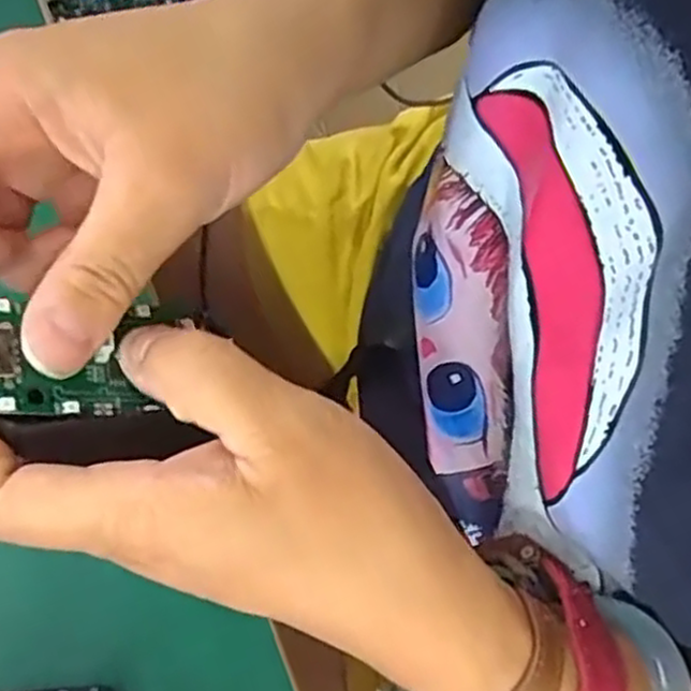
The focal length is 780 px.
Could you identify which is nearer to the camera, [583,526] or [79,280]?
[79,280]

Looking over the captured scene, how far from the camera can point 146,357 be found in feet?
0.623

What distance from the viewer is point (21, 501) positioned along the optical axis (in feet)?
0.559

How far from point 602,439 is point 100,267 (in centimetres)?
13.0

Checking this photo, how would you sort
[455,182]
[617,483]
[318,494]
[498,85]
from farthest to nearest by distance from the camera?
1. [455,182]
2. [498,85]
3. [617,483]
4. [318,494]

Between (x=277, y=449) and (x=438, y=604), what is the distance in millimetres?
53

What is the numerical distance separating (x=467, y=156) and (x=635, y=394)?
103 millimetres

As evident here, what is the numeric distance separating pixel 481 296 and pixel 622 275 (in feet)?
0.237

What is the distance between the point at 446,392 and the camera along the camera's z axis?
292 mm

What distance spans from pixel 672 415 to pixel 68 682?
23.3cm

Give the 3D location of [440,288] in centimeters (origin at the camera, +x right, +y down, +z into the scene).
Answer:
(3.3, -2.0, 28.6)

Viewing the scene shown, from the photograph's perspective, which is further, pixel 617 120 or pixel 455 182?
pixel 455 182

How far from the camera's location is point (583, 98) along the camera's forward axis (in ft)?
0.688

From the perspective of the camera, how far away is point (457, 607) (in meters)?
0.185

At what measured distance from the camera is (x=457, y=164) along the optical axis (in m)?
0.266

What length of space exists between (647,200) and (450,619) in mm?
109

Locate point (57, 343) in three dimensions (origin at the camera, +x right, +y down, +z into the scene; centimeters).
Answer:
(-6.9, 0.0, 18.1)

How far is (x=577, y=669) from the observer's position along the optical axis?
202 mm

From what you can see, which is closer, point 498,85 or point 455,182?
point 498,85

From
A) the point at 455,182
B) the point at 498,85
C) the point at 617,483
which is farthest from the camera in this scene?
the point at 455,182

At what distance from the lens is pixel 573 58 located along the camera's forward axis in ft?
0.713

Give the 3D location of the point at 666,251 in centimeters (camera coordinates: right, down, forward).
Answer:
(7.2, -2.1, 19.0)

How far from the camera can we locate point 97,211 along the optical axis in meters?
0.185
